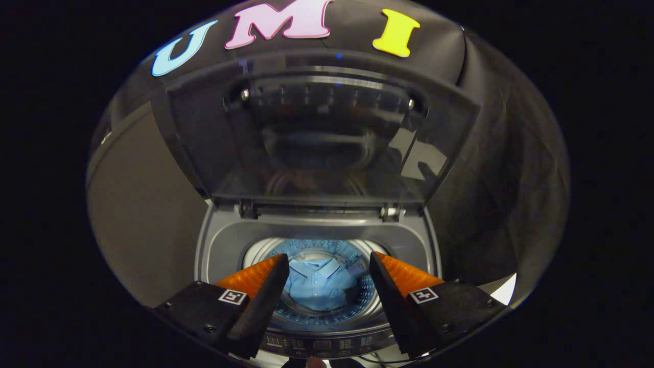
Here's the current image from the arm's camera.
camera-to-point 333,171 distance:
0.211 m
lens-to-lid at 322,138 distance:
0.172 m
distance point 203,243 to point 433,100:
0.389 m
